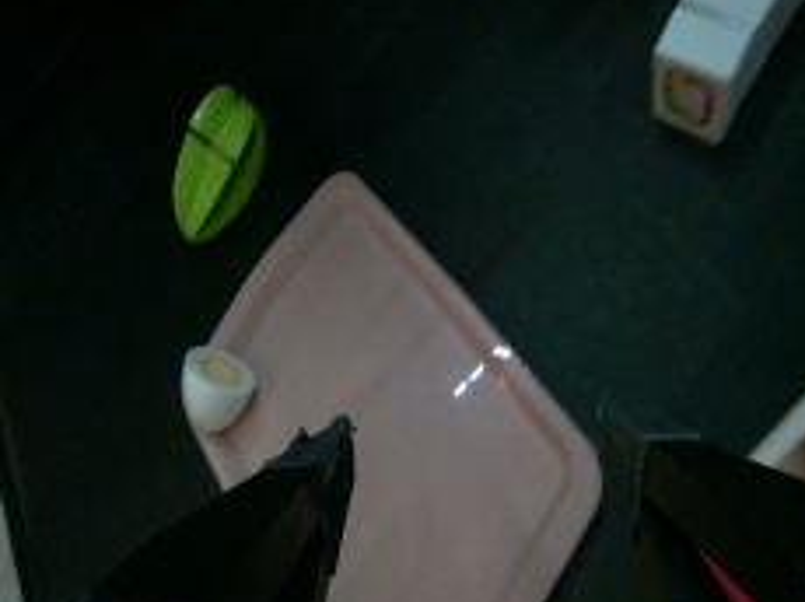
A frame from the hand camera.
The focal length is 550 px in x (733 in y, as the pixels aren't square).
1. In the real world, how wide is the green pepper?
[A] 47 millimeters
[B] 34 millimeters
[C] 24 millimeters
[A]
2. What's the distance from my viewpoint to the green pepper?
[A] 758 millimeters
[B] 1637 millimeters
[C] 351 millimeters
[C]
